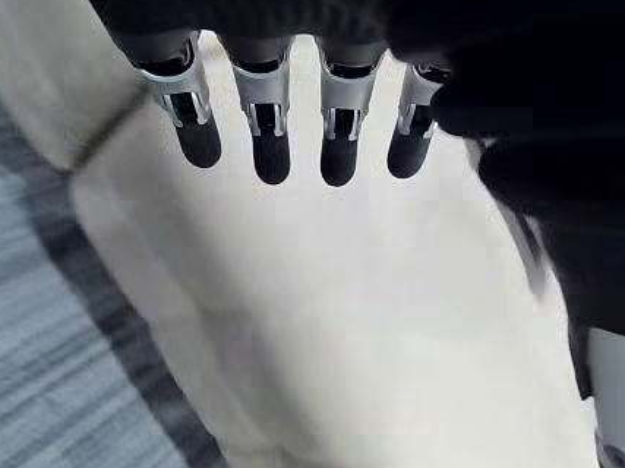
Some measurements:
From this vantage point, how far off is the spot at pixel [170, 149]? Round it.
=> 37cm
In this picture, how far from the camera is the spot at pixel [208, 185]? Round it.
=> 37cm
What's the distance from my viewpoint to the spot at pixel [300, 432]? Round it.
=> 45cm
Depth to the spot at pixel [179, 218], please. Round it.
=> 41cm
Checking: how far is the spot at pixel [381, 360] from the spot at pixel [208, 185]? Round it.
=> 21cm
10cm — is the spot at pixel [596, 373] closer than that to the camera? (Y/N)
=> Y
